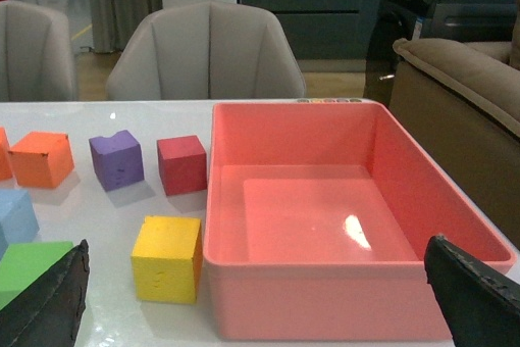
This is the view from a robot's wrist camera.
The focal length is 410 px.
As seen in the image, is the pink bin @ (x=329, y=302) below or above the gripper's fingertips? Below
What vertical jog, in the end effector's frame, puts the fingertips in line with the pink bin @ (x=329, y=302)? Down 201 mm
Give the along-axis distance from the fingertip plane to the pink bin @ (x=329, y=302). 155 mm
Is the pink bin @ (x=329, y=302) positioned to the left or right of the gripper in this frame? Right
